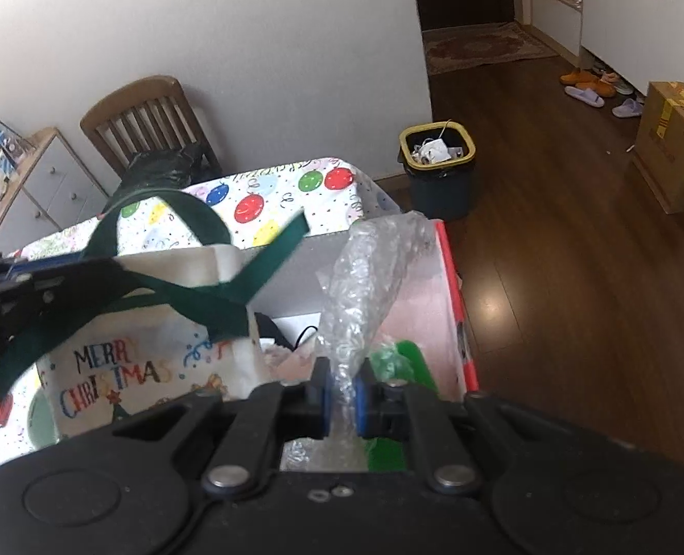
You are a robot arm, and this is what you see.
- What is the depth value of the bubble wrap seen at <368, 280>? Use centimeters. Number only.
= 13.9
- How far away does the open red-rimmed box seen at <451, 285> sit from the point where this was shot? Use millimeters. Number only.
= 241
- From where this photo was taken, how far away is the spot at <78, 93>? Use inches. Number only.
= 37.1
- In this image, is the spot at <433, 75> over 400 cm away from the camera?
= No
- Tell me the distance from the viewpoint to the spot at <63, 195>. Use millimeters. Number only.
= 1043
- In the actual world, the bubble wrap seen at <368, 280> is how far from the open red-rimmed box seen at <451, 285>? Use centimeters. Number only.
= 11.9
